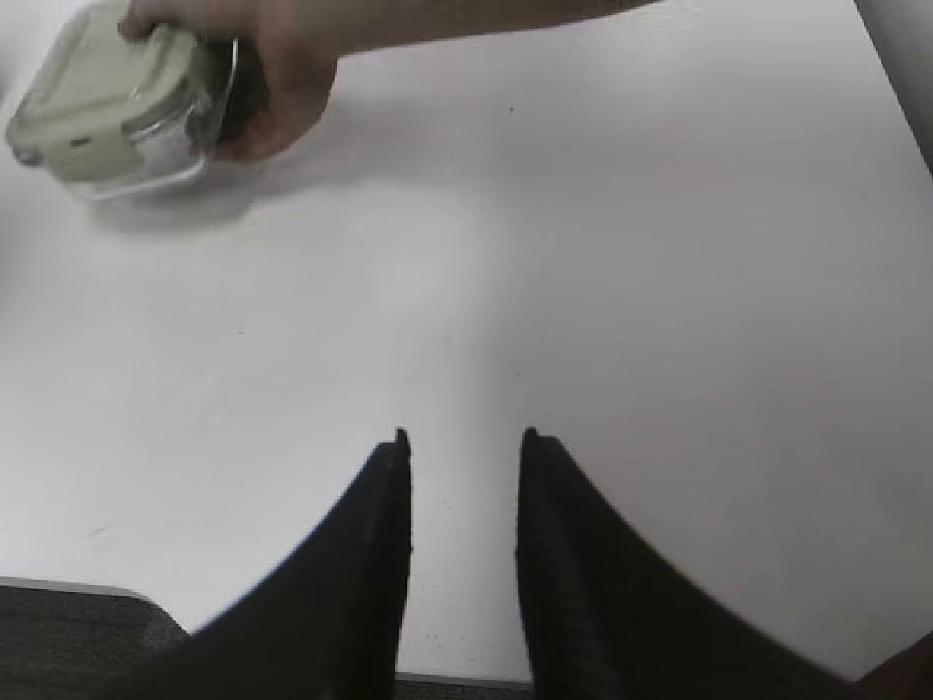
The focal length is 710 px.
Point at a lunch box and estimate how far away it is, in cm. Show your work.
Location: (110, 102)
Edge pixels: (36, 73), (215, 142)
Span in pixels = √((215 - 36)² + (142 - 73)²) = 192 px
True span ≈ 11.2 cm
Depth = focal length × true span / span in pixels = 710 × 11.2 / 192 = 41.4 cm
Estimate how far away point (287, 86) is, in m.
0.384
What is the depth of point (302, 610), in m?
0.072
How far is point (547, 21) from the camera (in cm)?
35.3
